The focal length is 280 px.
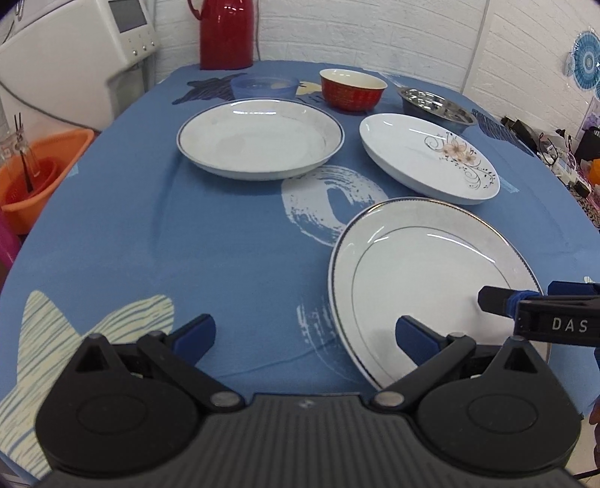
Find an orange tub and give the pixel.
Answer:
(38, 173)

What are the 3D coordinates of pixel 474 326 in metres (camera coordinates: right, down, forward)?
(0.121, 0.057, 0.176)

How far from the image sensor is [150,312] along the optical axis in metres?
0.164

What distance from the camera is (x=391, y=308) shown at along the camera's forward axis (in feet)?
0.589

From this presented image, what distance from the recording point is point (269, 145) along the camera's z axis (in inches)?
11.71

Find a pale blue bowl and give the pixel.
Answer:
(264, 86)

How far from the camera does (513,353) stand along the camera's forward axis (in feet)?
0.232

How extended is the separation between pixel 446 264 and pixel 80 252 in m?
0.311

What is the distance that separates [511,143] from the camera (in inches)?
19.31

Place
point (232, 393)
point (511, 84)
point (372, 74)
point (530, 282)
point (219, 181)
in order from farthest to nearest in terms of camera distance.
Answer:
point (511, 84) → point (372, 74) → point (219, 181) → point (530, 282) → point (232, 393)

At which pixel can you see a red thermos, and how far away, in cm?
[224,32], 48.8 cm

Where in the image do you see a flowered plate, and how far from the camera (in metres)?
(423,158), 0.327 metres

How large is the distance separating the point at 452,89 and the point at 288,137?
0.777 m

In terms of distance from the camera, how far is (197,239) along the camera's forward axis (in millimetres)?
208

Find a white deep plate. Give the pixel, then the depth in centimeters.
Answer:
[259, 136], 30.7 centimeters

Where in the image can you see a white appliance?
[71,52]

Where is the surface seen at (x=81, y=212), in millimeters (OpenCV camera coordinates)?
(-231, -38, 211)

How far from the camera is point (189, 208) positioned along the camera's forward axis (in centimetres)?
22.9

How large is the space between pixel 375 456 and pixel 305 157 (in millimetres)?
280

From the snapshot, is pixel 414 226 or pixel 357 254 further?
pixel 414 226

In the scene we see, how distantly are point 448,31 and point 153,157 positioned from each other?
892 millimetres

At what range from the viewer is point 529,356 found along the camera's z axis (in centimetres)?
6.5
